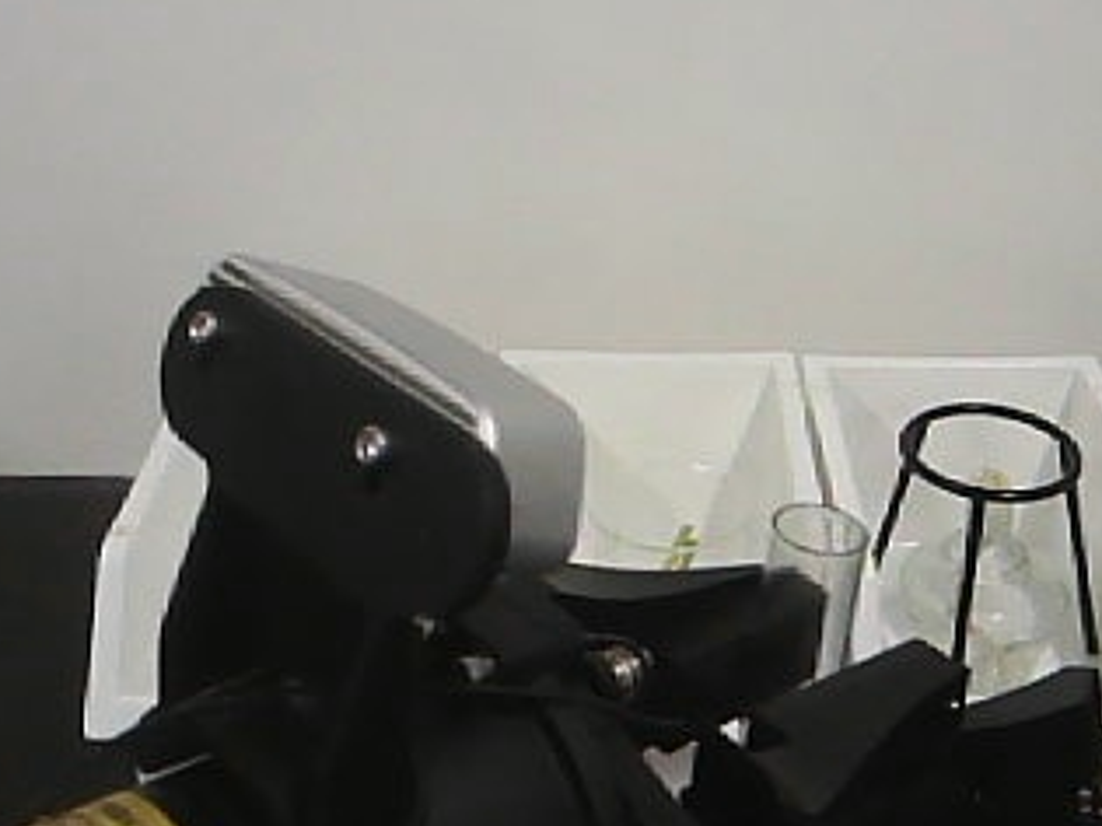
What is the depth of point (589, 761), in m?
0.254
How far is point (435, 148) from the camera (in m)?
0.919
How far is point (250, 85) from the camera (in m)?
0.900
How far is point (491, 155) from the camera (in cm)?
92.2
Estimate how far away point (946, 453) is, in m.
0.899
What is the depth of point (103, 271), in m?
0.946
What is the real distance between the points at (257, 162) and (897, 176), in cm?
34.1
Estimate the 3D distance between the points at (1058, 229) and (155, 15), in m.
0.490
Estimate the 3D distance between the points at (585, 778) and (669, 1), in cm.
66.9
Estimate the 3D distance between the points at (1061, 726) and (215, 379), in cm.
19.5
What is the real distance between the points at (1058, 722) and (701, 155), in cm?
59.3
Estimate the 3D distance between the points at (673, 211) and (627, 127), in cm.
5.3
